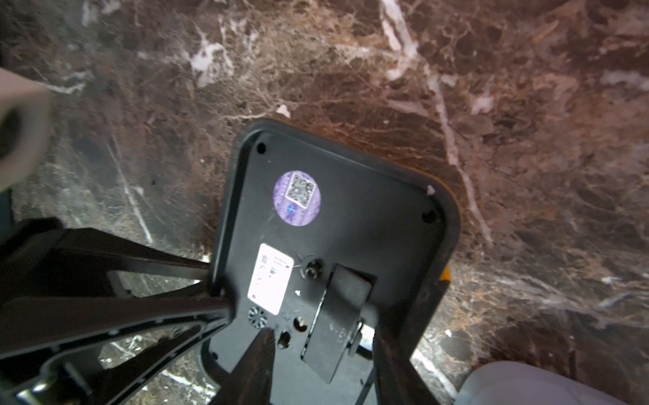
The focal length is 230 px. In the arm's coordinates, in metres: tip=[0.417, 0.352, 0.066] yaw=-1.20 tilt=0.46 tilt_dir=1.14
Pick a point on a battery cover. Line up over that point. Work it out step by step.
Battery cover: pixel (337, 315)
Where the gripper would land: (331, 320)
Error right in the picture: about 0.002 m
Error up in the picture: about 0.003 m
Picture right, in the arm's axes = (cos(yaw), sin(yaw)) = (cos(-1.20), sin(-1.20)) = (0.362, -0.932)
Picture up, in the arm's axes = (-sin(yaw), cos(yaw)) = (0.932, 0.362)
Move = error right * picture right + error up * picture up = 0.002 * (0.362, -0.932) + 0.003 * (0.932, 0.362) = (0.004, -0.001) m
New position = tip + move = (0.417, 0.352) + (0.004, -0.001) = (0.421, 0.351) m
Length of the move = sqrt(0.004^2 + (-0.001)^2) = 0.004 m
Lined up before moving (within 0.02 m)? 0.004 < 0.02, so yes
